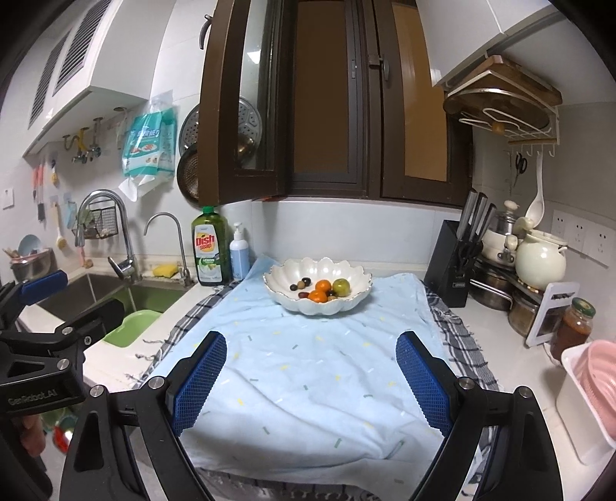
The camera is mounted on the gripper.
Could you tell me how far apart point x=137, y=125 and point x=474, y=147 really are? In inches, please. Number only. 49.2
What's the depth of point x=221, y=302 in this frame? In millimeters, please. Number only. 595
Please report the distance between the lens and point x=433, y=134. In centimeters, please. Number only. 65.8
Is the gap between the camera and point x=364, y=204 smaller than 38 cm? No
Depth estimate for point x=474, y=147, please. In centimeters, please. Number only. 63.1
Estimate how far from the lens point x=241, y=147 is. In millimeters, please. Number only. 604
